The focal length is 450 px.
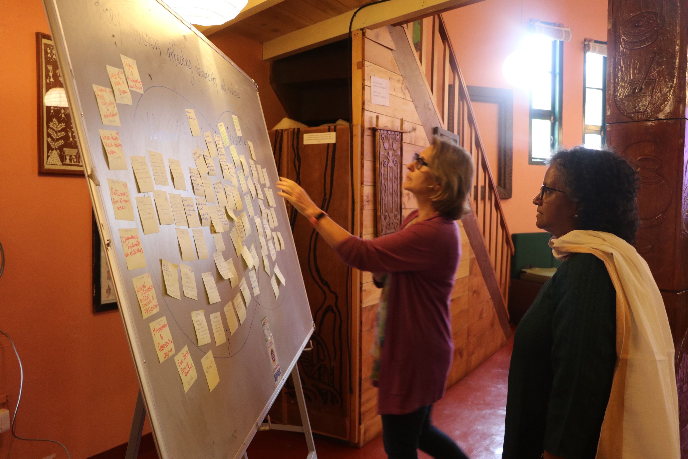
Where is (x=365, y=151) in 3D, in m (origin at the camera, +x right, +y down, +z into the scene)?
(0.13, -0.46, 2.69)

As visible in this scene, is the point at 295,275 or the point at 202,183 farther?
the point at 295,275

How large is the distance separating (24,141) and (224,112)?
1120 mm

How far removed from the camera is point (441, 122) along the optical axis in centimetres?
347

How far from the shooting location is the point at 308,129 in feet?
9.28

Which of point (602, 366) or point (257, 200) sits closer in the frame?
point (602, 366)

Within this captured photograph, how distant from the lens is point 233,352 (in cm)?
123

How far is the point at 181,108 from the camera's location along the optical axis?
1241 millimetres

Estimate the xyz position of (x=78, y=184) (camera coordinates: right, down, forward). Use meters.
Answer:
(-1.31, -0.22, 2.24)

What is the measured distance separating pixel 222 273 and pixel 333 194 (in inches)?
62.2

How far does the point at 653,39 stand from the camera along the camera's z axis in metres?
1.82

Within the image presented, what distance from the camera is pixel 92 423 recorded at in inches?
91.2

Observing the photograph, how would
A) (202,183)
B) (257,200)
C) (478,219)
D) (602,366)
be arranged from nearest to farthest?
(602,366) < (202,183) < (257,200) < (478,219)

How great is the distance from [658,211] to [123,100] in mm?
1968

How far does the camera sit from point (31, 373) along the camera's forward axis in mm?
2070

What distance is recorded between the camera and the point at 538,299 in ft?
4.16

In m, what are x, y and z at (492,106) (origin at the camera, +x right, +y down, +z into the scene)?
(1.84, -1.52, 5.61)

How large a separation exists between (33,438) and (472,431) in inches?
94.6

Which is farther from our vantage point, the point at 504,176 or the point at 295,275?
the point at 504,176

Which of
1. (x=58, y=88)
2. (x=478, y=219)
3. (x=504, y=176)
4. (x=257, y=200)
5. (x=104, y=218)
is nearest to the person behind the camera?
(x=104, y=218)

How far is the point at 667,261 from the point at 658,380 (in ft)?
3.21

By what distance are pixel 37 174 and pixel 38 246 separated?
1.09 feet

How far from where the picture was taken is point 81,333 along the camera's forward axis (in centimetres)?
225
